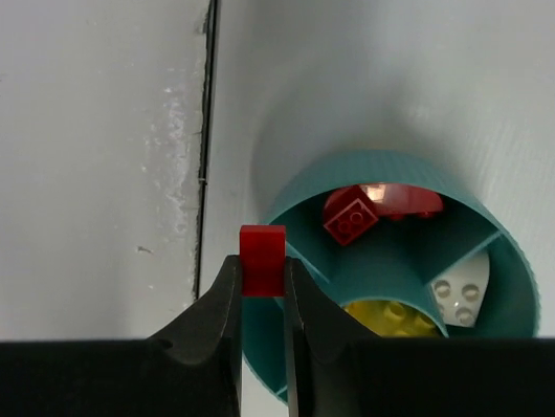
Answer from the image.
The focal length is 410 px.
**Question:** Can you tell me which is farther away, the red brick @ <263, 253> or the teal dish @ <401, 163>?
**Answer:** teal dish

**Question:** Which one is closer to the lens, the red wedge @ <391, 202> or the spot at <130, 136>, in this image?
**Answer:** red wedge @ <391, 202>

**Question:** Range to the spot at <97, 64>, in inches? A rough figure will do. Just the number.
**Answer:** 11

**Question:** distance from camera to the spot at <442, 314>, in inches? A rough figure will do. Just the number.
**Answer:** 10

**Question:** Tell me the distance from the viewpoint to the spot at <462, 60>. (Unit: inches) A rough figure will do. Just the number.
**Answer:** 9

**Question:** Checking: how far is the spot at <330, 86> from my camera right now, in inches? A rough figure will do. Just the number.
**Answer:** 10

**Question:** Tell me which of the spot at <46, 75> and the spot at <240, 291> sits nearer to the lens.
**Answer:** spot at <240, 291>

